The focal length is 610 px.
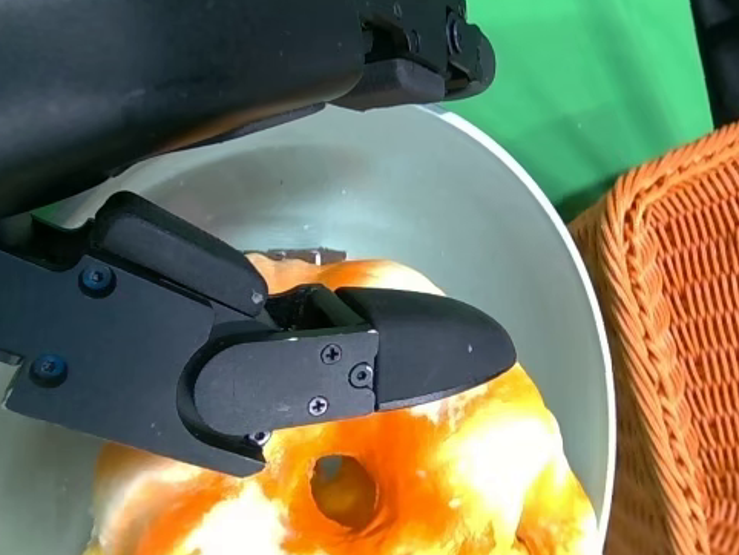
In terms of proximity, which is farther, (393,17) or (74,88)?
(393,17)

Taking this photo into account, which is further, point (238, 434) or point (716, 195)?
point (716, 195)

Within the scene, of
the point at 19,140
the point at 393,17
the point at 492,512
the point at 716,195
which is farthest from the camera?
the point at 716,195

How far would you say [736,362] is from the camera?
0.378 meters

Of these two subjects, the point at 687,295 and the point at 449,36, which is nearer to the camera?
the point at 449,36

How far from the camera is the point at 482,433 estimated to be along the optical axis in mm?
152

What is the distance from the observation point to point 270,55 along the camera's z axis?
0.267ft

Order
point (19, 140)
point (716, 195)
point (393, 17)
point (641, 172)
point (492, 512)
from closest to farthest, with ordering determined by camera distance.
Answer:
point (19, 140)
point (393, 17)
point (492, 512)
point (641, 172)
point (716, 195)

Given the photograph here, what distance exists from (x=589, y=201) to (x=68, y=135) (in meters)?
0.338

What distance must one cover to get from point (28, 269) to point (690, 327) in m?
0.397

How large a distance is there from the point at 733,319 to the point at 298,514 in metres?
0.335

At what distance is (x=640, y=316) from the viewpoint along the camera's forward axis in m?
0.242

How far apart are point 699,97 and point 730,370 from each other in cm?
19.6

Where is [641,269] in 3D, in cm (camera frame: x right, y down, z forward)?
(10.9, -0.4, 24.0)

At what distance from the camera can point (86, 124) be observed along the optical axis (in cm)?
6.5

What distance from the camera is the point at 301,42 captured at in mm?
86

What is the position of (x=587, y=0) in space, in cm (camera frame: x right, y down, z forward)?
(13.4, -17.0, 35.7)

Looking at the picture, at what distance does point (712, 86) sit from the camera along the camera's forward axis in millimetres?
753

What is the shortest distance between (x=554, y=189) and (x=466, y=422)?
22.3 cm

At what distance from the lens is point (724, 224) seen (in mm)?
360

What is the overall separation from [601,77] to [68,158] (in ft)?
1.198

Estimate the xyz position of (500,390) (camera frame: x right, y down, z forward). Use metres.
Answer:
(0.034, 0.029, 0.156)

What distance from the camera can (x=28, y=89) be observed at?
0.196ft
